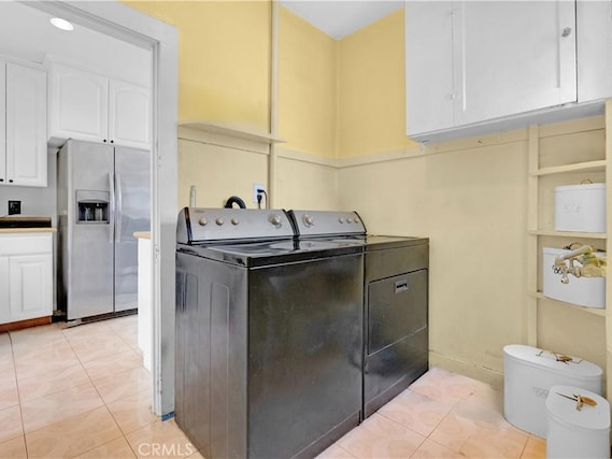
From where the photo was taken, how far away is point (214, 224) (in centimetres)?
169

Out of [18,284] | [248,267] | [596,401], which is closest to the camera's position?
[248,267]

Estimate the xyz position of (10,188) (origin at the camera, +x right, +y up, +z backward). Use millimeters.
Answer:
(-3066, 424, -3357)

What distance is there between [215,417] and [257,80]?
203 cm

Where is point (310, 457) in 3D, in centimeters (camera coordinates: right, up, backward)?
(2, -102, -146)

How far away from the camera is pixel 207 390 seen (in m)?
1.44

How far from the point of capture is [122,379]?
217 centimetres

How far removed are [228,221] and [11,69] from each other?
3166 millimetres

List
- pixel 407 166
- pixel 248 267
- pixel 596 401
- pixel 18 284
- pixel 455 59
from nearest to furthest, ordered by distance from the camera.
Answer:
pixel 248 267 → pixel 596 401 → pixel 455 59 → pixel 407 166 → pixel 18 284

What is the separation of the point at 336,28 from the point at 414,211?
1681 millimetres

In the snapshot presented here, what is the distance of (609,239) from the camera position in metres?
0.32

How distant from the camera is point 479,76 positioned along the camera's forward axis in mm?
1810

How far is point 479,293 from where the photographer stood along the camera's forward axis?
214cm

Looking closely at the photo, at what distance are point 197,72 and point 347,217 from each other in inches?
55.0

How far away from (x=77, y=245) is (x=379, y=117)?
309 cm

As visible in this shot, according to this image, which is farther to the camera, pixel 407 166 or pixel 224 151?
pixel 407 166

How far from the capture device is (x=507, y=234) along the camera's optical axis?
202cm

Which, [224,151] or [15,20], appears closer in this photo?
[224,151]

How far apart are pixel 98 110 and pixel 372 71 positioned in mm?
2766

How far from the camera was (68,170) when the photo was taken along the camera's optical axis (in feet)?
10.5

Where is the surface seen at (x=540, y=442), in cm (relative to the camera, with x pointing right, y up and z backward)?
(113, -103, -158)

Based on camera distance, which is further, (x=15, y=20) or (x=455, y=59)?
(x=15, y=20)

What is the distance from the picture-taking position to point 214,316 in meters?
1.37
